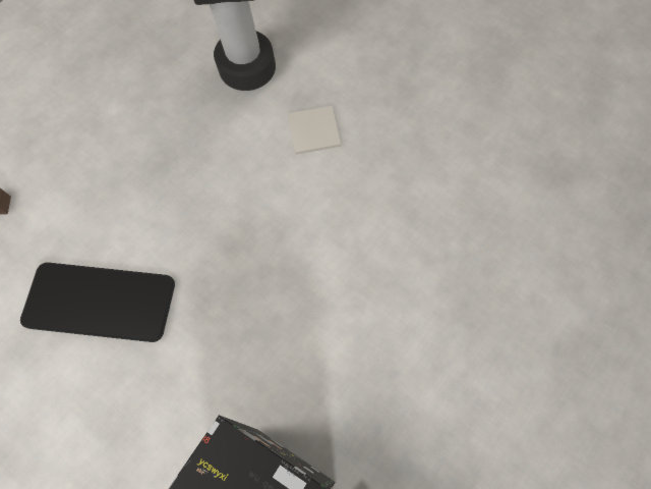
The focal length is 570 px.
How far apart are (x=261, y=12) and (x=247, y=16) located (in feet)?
0.46

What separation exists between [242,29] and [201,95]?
0.11m

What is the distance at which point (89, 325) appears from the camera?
61.0 cm

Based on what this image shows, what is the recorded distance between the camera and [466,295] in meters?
0.60

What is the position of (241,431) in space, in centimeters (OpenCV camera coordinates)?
(-5.8, 13.1, 40.7)

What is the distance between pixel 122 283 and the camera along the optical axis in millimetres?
624

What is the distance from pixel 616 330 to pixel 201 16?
2.085 feet

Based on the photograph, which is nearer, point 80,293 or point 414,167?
point 80,293

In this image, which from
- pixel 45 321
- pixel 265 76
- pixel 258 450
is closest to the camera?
pixel 258 450

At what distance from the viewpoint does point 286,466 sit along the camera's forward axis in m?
0.40

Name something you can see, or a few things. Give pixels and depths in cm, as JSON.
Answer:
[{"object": "tile", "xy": [313, 129], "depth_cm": 68.5}, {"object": "phone", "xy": [99, 302], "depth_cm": 61.9}]

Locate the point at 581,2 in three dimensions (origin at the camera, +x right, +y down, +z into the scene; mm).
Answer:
(343, -324, 742)

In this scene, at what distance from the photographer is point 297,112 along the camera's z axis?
0.69 meters

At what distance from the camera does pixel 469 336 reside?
1.934 feet

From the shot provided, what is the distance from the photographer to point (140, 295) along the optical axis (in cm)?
61.8

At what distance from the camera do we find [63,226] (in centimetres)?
66.2

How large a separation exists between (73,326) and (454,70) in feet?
1.74
